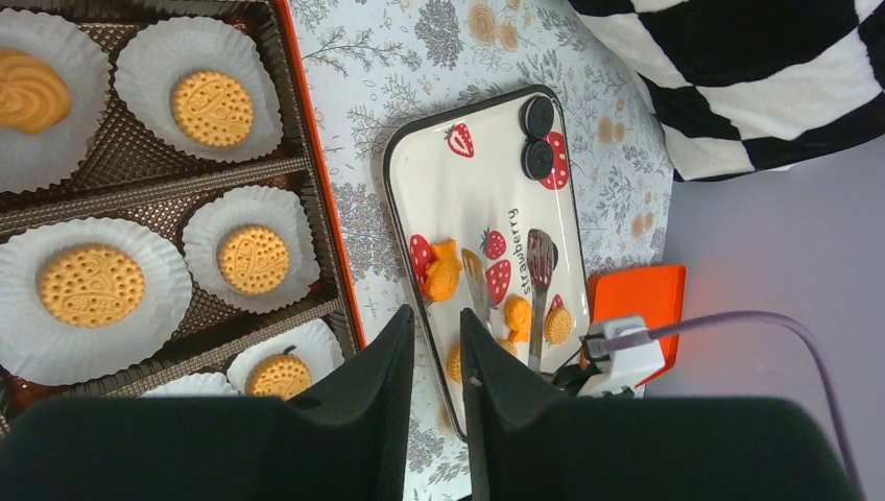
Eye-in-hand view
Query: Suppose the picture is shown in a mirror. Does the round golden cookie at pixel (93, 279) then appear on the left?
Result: no
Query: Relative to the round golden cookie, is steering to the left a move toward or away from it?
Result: toward
